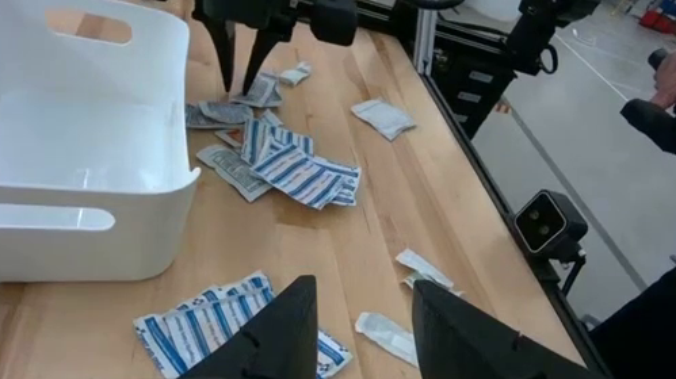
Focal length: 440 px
Prompt: Name the horizontal side of the blue-striped packet located at x=304, y=180, as seen in the picture, where the gripper is.
[1] right [2] left
Response: [1] right

Prompt: Relative to the blue-striped packet located at x=304, y=180, is the white packet located at x=382, y=115 up or down in the image?
[1] up [2] down
Response: [1] up

Prompt: Going sideways, which direction moves the gripper away from the white packet located at x=382, y=115: right or left?
[1] left [2] right
Response: [1] left

